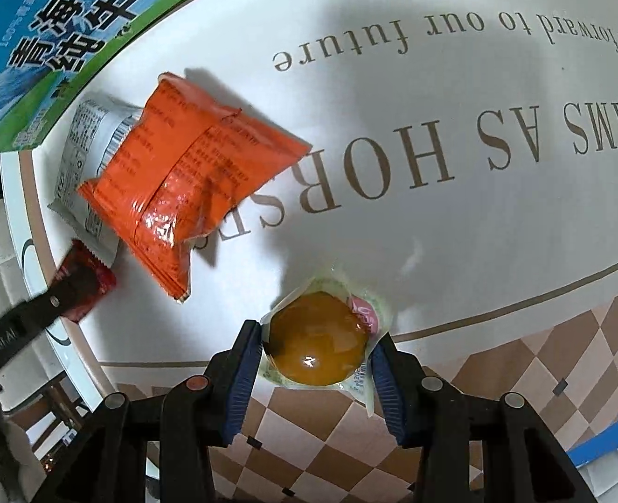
How far does the camera sit from the spot at pixel (x=413, y=458)?
A: 184 mm
B: 101 mm
C: 56 mm
A
How far does the camera sit from the spot at pixel (x=521, y=293)?
A: 133 mm
B: 69 mm
A
How far does the camera sit from the spot at pixel (x=454, y=37)?
A: 33 mm
B: 106 mm
C: 72 mm
D: 49 mm
B
How far does the camera sit from the spot at pixel (x=391, y=348)?
A: 309 mm
B: 555 mm
C: 96 mm
D: 172 mm
C
How far does the camera sit from the spot at pixel (x=122, y=455)?
A: 45 mm
B: 92 mm
A
How far does the camera sit from the spot at pixel (x=330, y=370)?
A: 101 mm
B: 48 mm
A
Quick sanity check: the spot at pixel (x=389, y=214) more than 210 mm out from the camera?
A: No
B: Yes
A
